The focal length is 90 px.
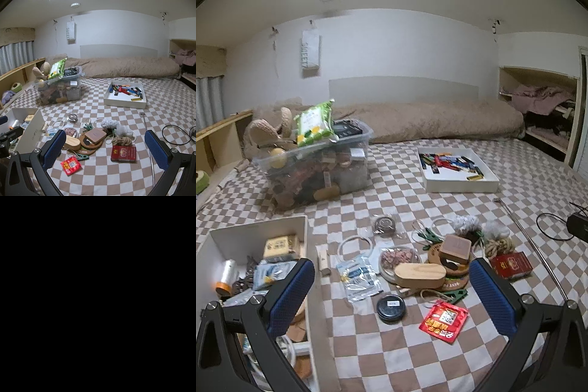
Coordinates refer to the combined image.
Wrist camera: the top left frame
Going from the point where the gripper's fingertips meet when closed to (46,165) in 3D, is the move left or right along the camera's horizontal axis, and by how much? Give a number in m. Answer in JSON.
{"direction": "left", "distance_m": 0.059}

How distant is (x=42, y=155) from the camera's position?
0.059m

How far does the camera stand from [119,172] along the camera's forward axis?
22.3 cm

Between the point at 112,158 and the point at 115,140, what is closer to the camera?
the point at 112,158

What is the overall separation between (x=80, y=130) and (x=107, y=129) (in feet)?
0.442

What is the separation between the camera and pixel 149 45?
3.539 ft

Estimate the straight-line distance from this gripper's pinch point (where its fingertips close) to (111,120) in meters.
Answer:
0.284

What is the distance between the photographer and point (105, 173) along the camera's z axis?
0.749 feet

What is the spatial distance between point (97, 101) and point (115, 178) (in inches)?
19.52

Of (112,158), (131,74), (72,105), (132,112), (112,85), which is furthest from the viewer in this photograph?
(131,74)

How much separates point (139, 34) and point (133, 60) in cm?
52.6

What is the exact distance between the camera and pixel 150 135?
8.6 centimetres

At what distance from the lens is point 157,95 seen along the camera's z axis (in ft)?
2.133

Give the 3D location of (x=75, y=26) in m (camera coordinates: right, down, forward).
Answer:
(-0.344, -1.037, 1.035)

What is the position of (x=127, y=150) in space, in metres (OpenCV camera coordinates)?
(0.103, 0.186, 0.281)

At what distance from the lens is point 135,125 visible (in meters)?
0.414

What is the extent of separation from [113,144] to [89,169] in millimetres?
134

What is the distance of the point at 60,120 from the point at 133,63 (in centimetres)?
92.7

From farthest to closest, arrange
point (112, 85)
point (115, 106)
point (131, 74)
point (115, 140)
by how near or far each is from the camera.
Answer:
point (131, 74) > point (112, 85) > point (115, 106) > point (115, 140)

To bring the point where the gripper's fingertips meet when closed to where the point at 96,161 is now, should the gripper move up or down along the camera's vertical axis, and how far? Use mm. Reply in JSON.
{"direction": "down", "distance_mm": 180}

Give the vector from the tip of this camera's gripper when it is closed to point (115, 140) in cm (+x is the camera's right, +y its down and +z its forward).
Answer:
(5.4, 11.8, 19.6)

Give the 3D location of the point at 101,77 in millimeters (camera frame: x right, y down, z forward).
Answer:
(38, -240, 1044)

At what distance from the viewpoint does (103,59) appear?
1133 millimetres

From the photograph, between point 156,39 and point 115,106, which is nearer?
point 115,106

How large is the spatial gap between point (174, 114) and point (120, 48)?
1102 mm

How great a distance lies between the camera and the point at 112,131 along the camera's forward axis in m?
0.373

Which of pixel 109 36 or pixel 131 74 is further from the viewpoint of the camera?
pixel 109 36
